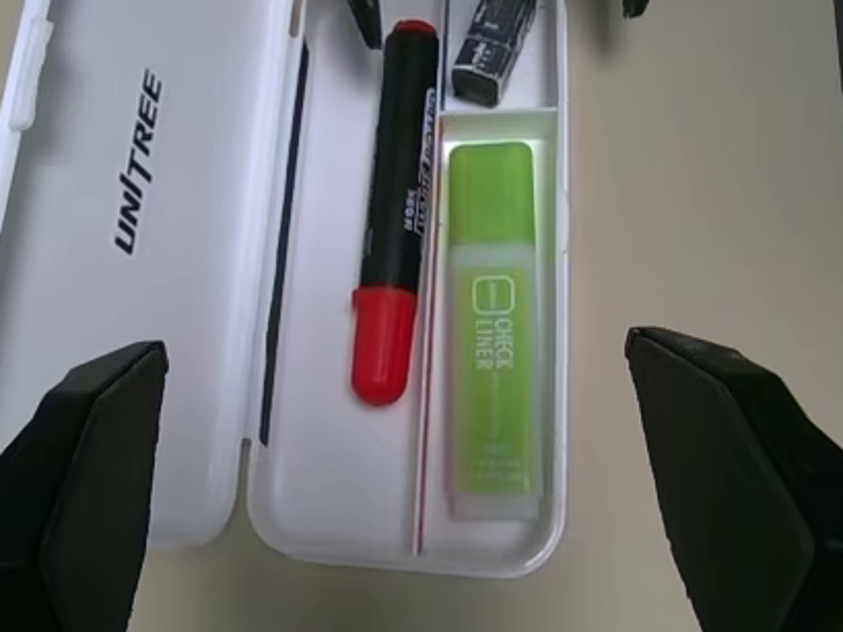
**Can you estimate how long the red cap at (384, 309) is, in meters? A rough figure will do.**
about 0.03 m

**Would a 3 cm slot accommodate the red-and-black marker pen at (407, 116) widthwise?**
yep

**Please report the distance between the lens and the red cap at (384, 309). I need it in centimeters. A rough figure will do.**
about 23 cm

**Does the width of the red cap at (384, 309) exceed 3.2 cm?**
nope

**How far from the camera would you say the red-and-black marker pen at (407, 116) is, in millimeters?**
about 253 mm

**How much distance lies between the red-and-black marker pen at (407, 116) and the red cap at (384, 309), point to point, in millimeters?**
about 64 mm

